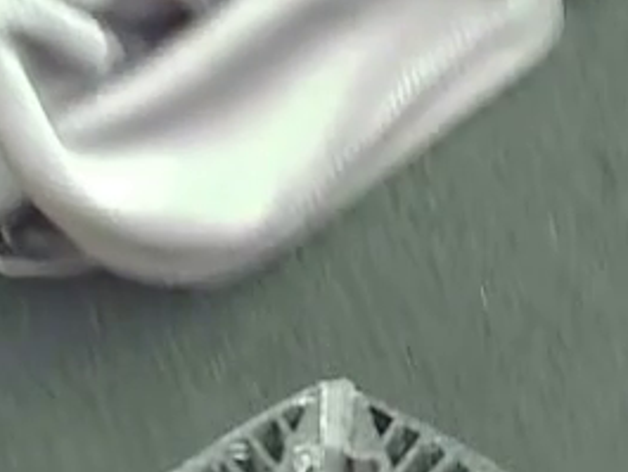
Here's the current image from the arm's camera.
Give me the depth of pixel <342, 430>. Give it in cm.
That's 13cm.
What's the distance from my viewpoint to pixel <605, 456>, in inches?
Pixel <605, 456> sits about 10in away.
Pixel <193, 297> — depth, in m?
About 0.25m from the camera.
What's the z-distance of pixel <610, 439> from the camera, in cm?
It's 24cm away.
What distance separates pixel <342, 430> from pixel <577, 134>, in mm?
Just about 128mm.
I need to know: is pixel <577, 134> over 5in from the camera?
yes
